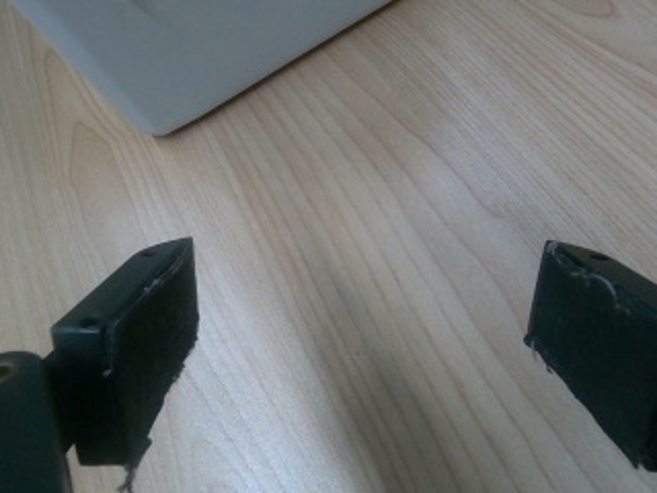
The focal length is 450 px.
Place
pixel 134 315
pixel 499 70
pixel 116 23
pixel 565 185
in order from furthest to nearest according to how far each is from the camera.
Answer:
pixel 499 70, pixel 565 185, pixel 116 23, pixel 134 315

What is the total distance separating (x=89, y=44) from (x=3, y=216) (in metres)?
0.104

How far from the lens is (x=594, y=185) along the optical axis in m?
0.160

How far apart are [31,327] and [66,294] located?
18 mm

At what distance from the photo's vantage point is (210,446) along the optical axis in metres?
0.148

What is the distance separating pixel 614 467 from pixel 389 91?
0.504 ft

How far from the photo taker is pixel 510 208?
16.2 cm

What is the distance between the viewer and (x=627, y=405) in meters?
0.073

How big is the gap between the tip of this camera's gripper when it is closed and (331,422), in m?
0.060

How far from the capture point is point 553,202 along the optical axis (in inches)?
6.33

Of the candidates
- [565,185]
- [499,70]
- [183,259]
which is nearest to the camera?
[183,259]

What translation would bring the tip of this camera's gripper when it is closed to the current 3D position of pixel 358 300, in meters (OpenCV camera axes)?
(0.004, 0.013, 0.046)

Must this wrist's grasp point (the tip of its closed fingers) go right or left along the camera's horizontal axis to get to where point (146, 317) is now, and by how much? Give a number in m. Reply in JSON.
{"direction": "left", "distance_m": 0.037}

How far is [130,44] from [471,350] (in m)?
0.153

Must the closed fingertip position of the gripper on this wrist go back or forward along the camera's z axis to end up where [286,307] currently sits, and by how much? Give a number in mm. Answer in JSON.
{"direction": "forward", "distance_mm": 49}

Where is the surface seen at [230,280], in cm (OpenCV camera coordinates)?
(-3.7, 1.3, 16.9)

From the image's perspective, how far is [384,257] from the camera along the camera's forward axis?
163 millimetres

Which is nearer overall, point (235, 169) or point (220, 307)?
point (220, 307)

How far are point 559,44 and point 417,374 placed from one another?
0.147 m

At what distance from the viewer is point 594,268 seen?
81mm

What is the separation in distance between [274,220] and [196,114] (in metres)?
0.060

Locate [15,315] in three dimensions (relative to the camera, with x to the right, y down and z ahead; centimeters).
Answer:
(-12.8, 2.8, 17.8)

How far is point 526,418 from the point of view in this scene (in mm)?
137

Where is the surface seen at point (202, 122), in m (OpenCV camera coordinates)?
(-0.057, -0.056, 0.199)

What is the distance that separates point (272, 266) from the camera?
16.8 cm

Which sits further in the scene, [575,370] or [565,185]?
[565,185]

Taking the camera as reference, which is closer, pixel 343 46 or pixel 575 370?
pixel 575 370
